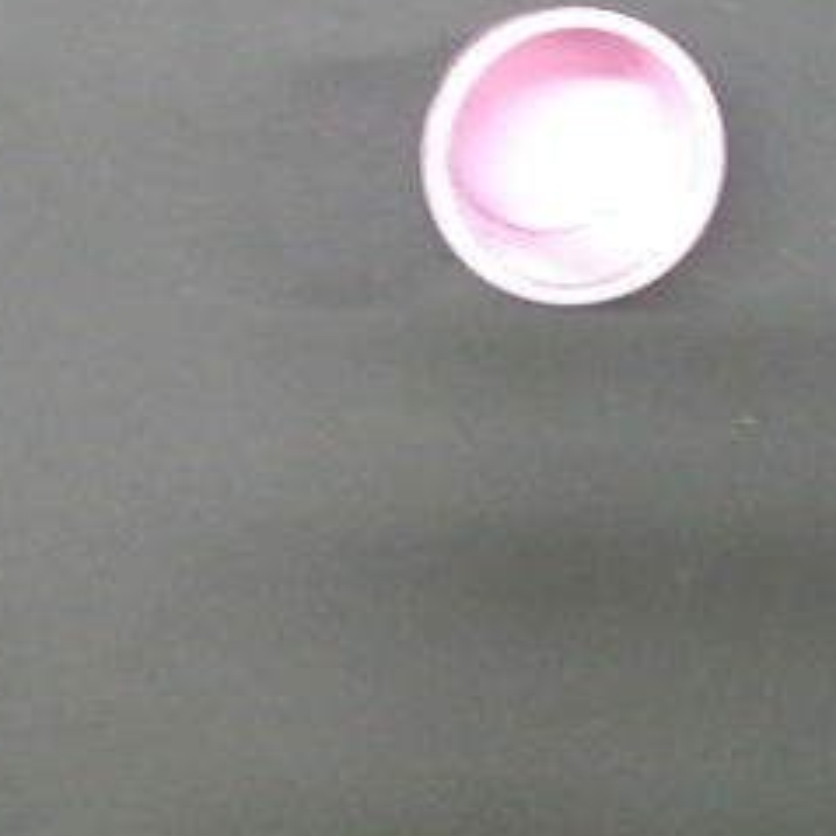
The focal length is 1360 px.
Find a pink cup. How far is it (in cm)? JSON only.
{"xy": [571, 155], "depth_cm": 50.0}
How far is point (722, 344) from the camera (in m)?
0.529
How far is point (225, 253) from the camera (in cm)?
52.0
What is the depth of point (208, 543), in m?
0.558
